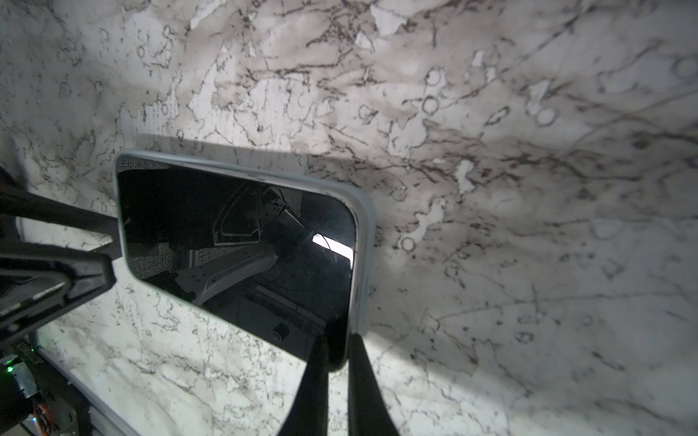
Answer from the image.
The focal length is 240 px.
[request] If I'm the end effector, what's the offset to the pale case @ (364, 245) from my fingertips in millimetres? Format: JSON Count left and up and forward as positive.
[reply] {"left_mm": -11, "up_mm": 33, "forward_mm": 18}
